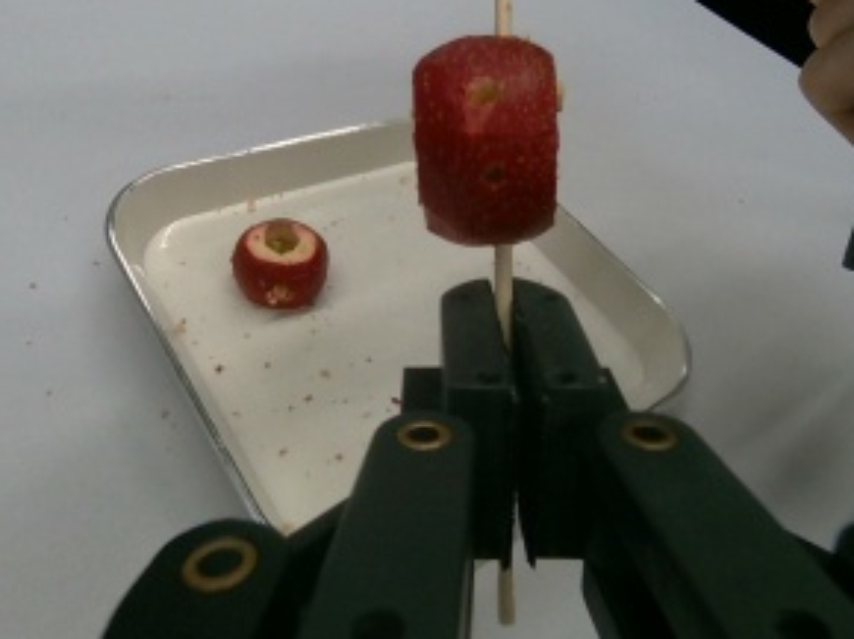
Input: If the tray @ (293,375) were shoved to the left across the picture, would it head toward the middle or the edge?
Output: the edge
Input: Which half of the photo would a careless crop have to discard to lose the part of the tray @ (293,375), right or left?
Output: left
